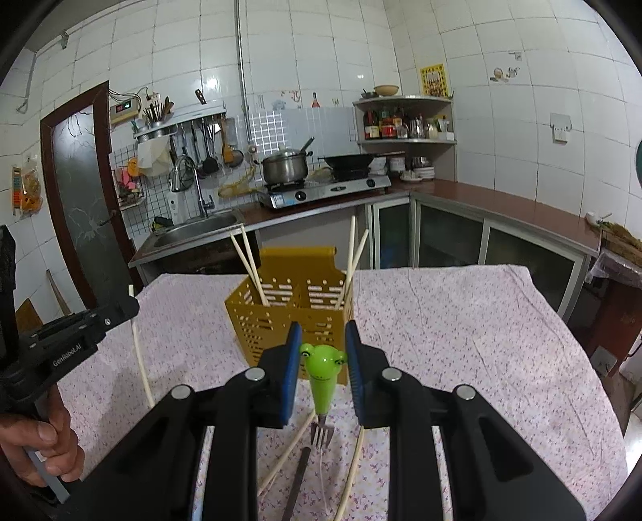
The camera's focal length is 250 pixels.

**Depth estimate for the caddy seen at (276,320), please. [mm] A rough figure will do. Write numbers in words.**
Two hundred eighty-five millimetres.

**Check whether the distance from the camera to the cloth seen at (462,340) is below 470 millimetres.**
Yes.

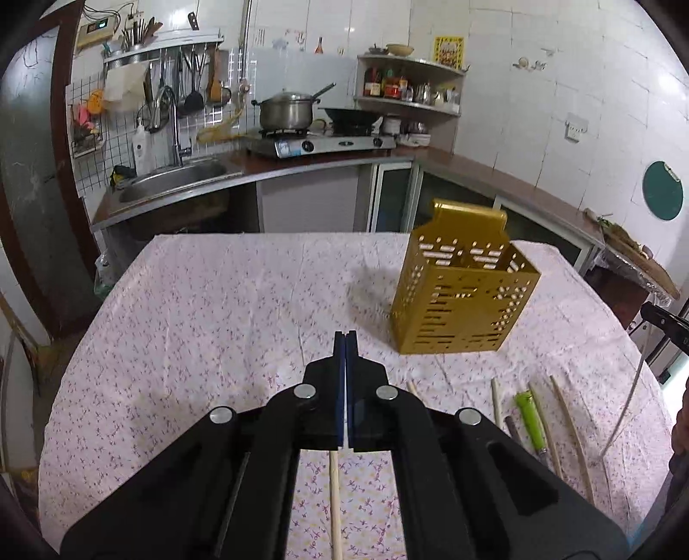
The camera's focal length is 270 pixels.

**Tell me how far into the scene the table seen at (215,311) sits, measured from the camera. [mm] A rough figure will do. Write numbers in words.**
Three hundred thirty-three millimetres.

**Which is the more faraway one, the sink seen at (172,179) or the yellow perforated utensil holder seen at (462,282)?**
The sink.

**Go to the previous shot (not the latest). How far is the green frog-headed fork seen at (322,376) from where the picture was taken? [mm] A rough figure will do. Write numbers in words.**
One hundred twelve millimetres.

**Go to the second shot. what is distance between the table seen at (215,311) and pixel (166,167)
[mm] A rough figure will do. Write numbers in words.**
One thousand eighty-four millimetres.

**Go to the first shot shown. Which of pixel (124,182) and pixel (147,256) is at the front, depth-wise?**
Pixel (147,256).

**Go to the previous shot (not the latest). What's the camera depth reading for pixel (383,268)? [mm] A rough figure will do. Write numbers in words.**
One thousand five hundred twenty-two millimetres.

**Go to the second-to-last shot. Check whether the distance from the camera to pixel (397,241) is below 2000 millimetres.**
Yes.

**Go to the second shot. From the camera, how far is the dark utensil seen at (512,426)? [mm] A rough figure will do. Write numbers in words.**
Two hundred twenty-four millimetres.

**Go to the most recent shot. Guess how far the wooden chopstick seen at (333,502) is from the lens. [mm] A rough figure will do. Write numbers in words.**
One hundred sixty-seven millimetres.

